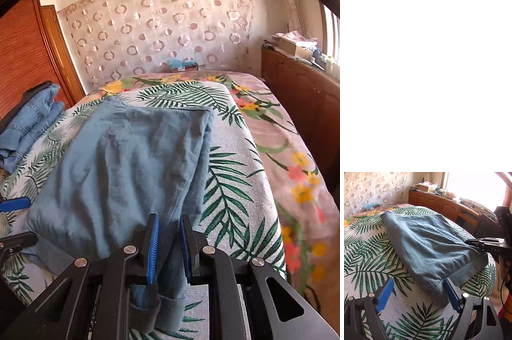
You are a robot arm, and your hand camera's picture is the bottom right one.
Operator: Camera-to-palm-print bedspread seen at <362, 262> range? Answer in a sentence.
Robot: Seen from the camera, the palm-print bedspread seen at <362, 262> lies at a depth of 12.2 cm.
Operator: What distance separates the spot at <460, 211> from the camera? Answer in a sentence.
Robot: The z-distance from the camera to the spot at <460, 211> is 102.5 cm.
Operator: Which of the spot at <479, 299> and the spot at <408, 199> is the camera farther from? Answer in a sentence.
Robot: When the spot at <479, 299> and the spot at <408, 199> are compared by camera distance, the farther is the spot at <408, 199>.
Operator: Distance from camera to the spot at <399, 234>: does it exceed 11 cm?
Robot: yep
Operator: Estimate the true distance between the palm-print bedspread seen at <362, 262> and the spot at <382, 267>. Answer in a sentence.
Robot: The distance separating the palm-print bedspread seen at <362, 262> and the spot at <382, 267> is roughly 5.1 cm.
